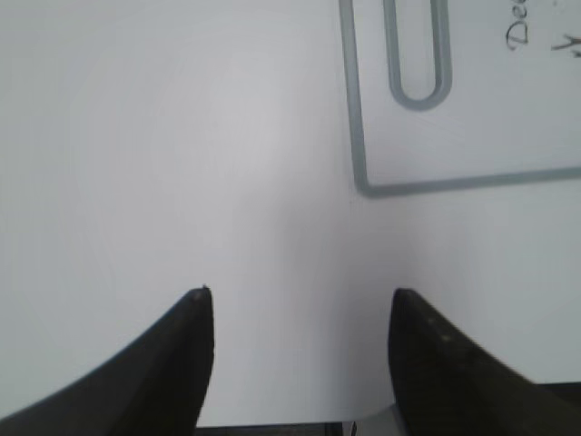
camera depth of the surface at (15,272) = 320 millimeters.
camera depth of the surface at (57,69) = 300 millimeters.
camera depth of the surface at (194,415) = 102 millimeters.
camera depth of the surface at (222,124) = 302 millimeters.
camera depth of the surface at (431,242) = 311 millimeters.
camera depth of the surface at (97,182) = 310 millimeters.
